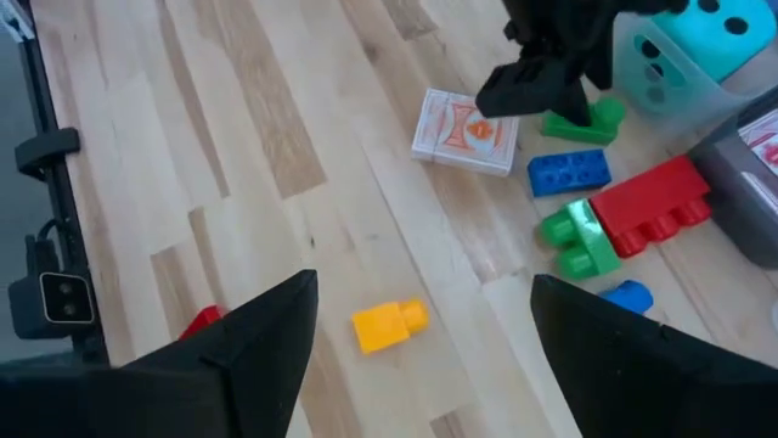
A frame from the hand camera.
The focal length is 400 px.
### Using pixel coordinates with the origin at the top-left corner, does the teal die near (722,31) have a smaller x value than the green brick near (571,229)?
No.

### Which way should the camera turn, right or left, for the green brick near (571,229) to leave the frame before whatever is at the centre of the current view does?
Left.

